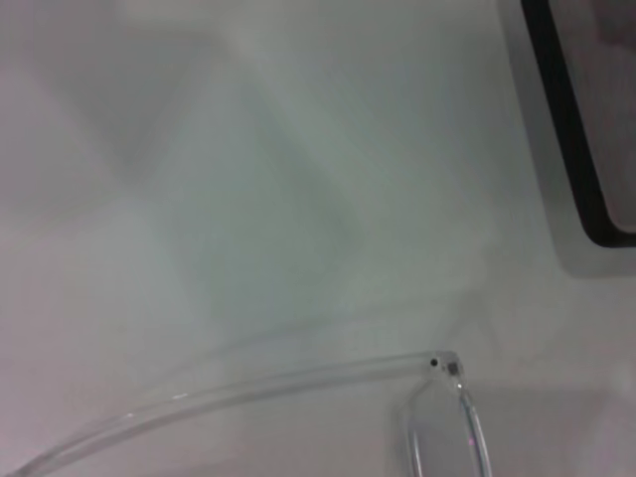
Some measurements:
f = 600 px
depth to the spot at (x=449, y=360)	10 inches.
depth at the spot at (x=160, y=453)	9 inches.
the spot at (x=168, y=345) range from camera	9 inches.
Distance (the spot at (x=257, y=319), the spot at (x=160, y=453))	2 inches.
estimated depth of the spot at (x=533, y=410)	10 inches.
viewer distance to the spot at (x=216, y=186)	10 inches.
